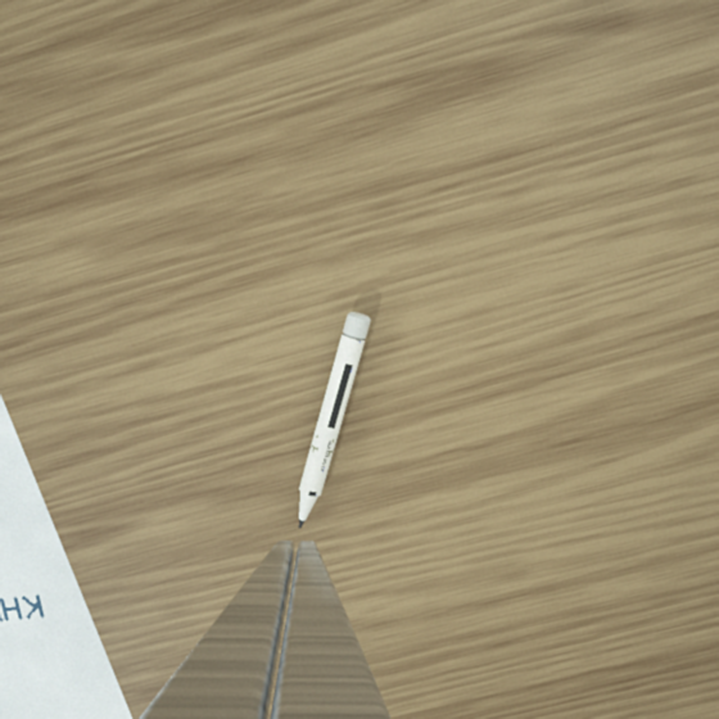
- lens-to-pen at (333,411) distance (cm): 23.1
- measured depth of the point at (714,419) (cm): 23.8
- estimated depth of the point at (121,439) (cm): 24.3
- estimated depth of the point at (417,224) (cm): 22.5
